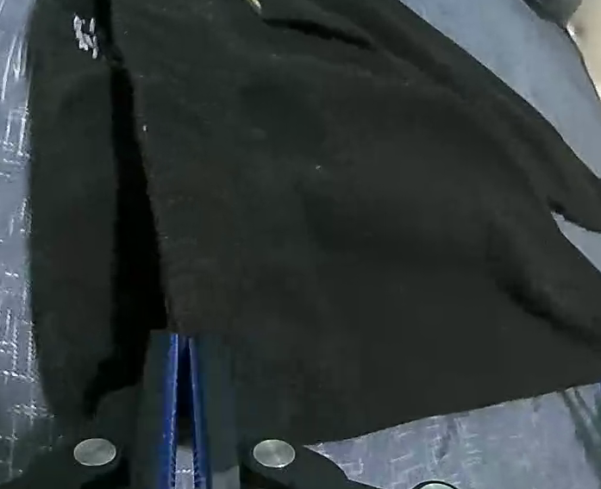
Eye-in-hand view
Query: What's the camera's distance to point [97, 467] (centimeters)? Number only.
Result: 7.2
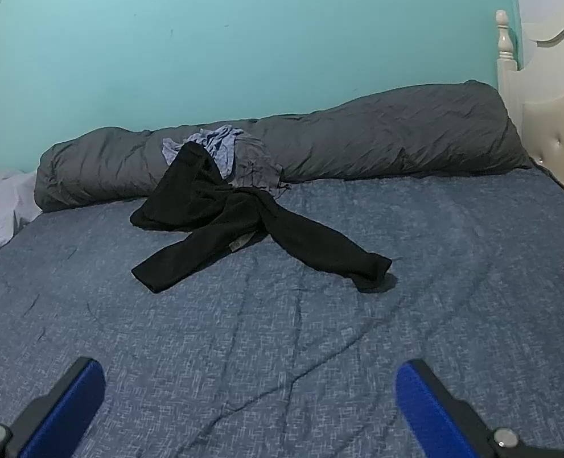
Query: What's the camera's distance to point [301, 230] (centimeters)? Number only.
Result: 80.5
